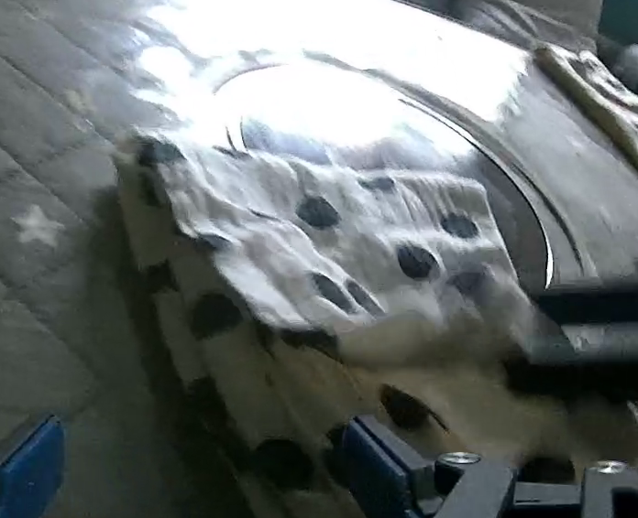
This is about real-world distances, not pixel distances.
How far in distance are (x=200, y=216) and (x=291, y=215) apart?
0.211 ft

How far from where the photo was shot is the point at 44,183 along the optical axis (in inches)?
11.59

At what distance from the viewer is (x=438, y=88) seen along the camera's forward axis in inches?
23.25

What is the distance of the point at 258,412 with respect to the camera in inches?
8.45

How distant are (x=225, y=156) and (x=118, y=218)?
0.058 m

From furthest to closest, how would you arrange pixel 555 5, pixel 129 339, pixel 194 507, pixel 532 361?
pixel 555 5 > pixel 129 339 > pixel 194 507 > pixel 532 361

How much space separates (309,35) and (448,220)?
26.6cm

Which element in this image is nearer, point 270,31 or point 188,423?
point 188,423

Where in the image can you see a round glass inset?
(386, 131)

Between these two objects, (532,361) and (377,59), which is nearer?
(532,361)

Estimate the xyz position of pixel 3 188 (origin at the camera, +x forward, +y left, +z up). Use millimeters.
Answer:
(280, 138, 32)

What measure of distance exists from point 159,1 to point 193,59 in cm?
8.9

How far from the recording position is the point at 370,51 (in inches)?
23.11

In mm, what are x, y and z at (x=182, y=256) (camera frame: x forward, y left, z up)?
(255, 51, 1)

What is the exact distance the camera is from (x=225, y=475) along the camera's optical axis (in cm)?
22.9

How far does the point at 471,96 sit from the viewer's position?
23.96 inches

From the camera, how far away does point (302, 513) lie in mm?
200

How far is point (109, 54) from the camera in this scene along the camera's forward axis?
1.319ft
